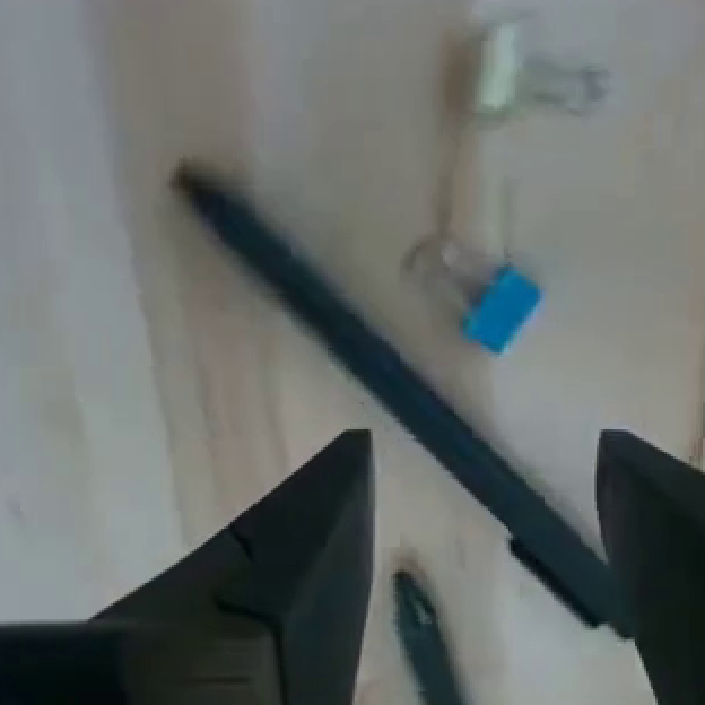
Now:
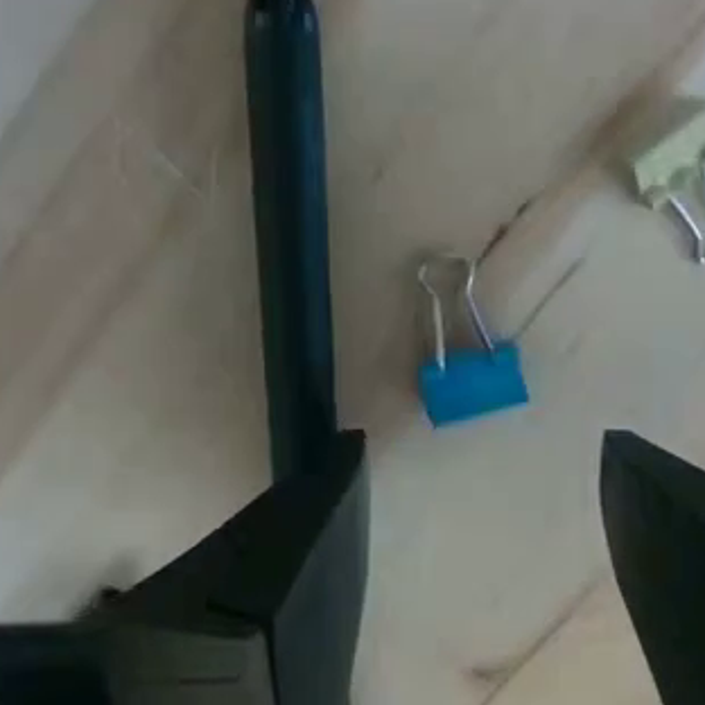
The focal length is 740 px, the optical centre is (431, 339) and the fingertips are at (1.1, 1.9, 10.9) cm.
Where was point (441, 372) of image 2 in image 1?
[476, 320]
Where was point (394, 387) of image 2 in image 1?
[458, 344]
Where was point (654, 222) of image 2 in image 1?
[534, 114]
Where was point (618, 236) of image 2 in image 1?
[518, 140]
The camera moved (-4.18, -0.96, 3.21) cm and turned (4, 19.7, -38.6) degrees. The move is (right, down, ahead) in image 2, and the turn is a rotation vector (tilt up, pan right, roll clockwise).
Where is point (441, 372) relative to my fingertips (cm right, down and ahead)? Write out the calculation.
Match in image 1: (476, 320)
Lens distortion: small
Without the rotation = (476, 320) rotated by (-4, -19.7, 38.6) degrees = (220, 316)
Parallax in x = 220 - 441 = -221 px
Pixels from centre = 220 - 431 = -211 px
Depth = (focal length × move right - pixels from centre × move ahead) / parallax = (740 × (-4.18) - (-211) × 3.21) / (-221) = (-3093.2 - (-677.31)) / (-221) = -2415.89 / (-221) = 10.9 cm
Right of the camera = (x - centre x) × depth / focal length = (441 - 431) × 10.9 / 740 = 0.1 cm
Down from the camera = (y - centre y) × depth / focal length = (372 - 339) × 10.9 / 740 = 0.5 cm
Offset = (right, down, depth) - fingertips = (0.1, 0.5, 10.9) - (1.1, 1.9, 10.9) = (-1.0, -1.4, 0.0) cm
Would closing now pinch that exact spot? maybe
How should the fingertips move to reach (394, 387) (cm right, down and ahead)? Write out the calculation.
Match in image 1: (458, 344)
Lens distortion: small
Without the rotation = (458, 344) rotated by (-4, -19.7, 38.6) degrees = (188, 324)
Parallax in x = 188 - 394 = -206 px
Pixels from centre = 188 - 431 = -243 px
Depth = (focal length × move right - pixels from centre × move ahead) / parallax = (740 × (-4.18) - (-243) × 3.21) / (-206) = (-3093.2 - (-780.03)) / (-206) = -2313.17 / (-206) = 11.2 cm
Right of the camera = (x - centre x) × depth / focal length = (394 - 431) × 11.2 / 740 = -0.6 cm
Down from the camera = (y - centre y) × depth / focal length = (387 - 339) × 11.2 / 740 = 0.7 cm
Offset = (right, down, depth) - fingertips = (-0.6, 0.7, 11.2) - (1.1, 1.9, 10.9) = (-1.7, -1.2, 0.3) cm
Would closing now pinch that exact spot? maybe
